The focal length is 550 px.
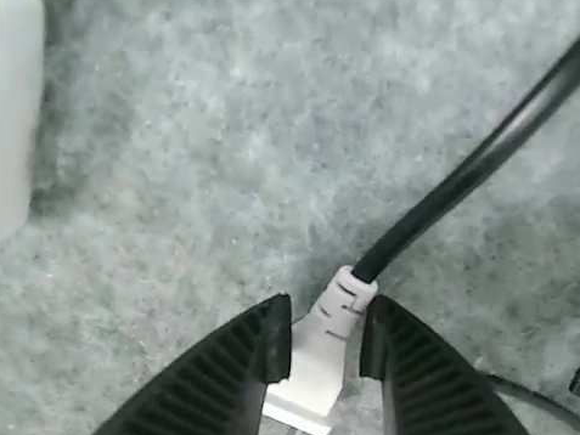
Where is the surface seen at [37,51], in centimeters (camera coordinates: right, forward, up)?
(-4.5, 10.5, 3.0)

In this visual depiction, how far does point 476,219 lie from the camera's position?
11.4 cm

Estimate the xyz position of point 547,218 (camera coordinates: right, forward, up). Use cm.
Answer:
(5.5, 11.3, 0.0)

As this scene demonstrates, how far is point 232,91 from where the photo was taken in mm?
108

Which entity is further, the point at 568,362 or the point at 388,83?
the point at 568,362

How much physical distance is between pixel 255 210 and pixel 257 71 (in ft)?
0.10

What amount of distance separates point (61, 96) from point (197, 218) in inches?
1.36

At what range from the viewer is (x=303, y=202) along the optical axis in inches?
4.56

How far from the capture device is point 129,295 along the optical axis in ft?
0.42

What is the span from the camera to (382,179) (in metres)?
0.11

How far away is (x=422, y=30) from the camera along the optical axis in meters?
0.10

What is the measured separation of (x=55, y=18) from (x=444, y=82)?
73mm

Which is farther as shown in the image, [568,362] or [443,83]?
[568,362]

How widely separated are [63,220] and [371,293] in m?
0.07

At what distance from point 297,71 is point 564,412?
0.344 ft

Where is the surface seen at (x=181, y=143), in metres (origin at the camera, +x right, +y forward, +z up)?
(-0.022, 0.113, 0.015)

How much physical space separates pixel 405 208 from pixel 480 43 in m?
0.04

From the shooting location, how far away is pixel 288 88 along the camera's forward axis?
0.350 ft

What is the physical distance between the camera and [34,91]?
10.9 cm

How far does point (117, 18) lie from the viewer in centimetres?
10.4

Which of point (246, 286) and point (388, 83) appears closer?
point (388, 83)
